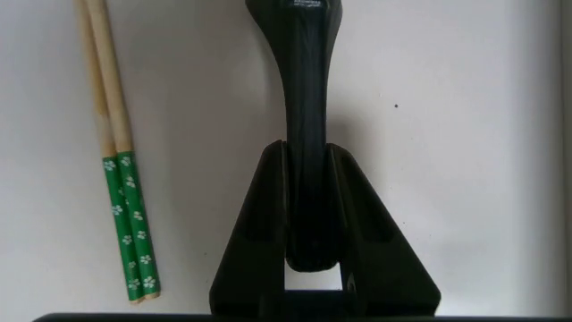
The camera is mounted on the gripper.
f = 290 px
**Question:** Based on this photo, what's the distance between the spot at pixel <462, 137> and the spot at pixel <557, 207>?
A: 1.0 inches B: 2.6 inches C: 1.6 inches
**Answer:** B

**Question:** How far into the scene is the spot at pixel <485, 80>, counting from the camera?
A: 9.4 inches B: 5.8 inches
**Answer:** B

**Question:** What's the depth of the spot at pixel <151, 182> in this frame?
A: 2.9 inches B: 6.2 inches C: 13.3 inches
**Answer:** B

